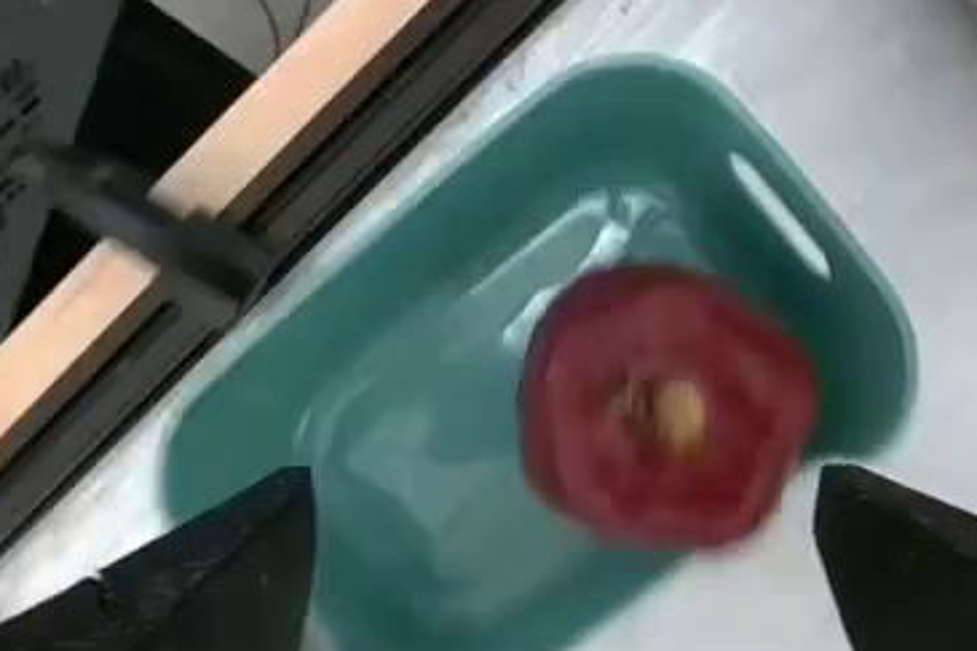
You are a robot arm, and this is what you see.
### Left or right in the image: which way should the red apple at (670, 379) be moved to line up with the gripper?
Left.

### In the picture, do the jaws of the gripper sit to the left or to the right of the teal container at (627, 172)?
Left.

### In the photo, compared with the red apple at (670, 379), is the teal container at (627, 172) down or up?
Up.

